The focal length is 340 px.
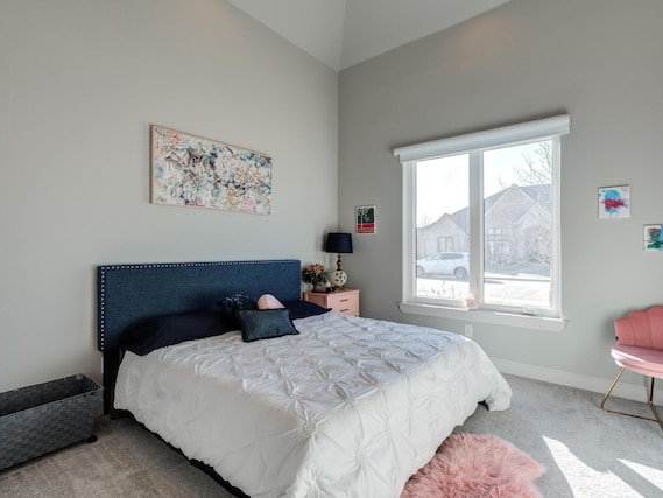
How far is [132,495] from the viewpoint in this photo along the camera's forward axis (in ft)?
5.60

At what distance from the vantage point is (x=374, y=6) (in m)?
3.82

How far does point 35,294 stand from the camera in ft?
7.43

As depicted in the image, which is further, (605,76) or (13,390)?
(605,76)

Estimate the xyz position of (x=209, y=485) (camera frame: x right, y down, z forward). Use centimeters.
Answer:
(-62, 121, 176)

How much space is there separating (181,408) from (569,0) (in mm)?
4285

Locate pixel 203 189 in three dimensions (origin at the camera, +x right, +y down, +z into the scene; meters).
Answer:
(-1.14, -0.53, 3.09)

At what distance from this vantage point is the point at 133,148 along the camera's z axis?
2.69 meters

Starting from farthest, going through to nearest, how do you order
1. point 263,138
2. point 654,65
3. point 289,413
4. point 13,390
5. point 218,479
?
point 263,138 > point 654,65 > point 13,390 > point 218,479 > point 289,413

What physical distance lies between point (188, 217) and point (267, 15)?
2309 mm

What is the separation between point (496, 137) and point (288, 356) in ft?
9.10

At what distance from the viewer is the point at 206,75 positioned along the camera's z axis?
3.15 m

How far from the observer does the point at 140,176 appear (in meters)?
2.74

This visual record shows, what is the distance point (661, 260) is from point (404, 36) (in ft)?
10.8

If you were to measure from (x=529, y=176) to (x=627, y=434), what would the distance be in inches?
84.6

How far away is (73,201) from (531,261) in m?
3.76

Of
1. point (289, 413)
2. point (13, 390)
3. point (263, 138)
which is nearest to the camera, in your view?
point (289, 413)

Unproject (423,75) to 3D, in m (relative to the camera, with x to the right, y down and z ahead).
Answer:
(1.03, -1.93, 3.75)

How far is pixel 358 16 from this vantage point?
13.1 feet

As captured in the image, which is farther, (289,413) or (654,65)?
(654,65)

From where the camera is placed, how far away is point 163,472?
1865mm

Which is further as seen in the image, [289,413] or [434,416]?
[434,416]

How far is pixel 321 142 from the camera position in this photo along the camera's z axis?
4320mm
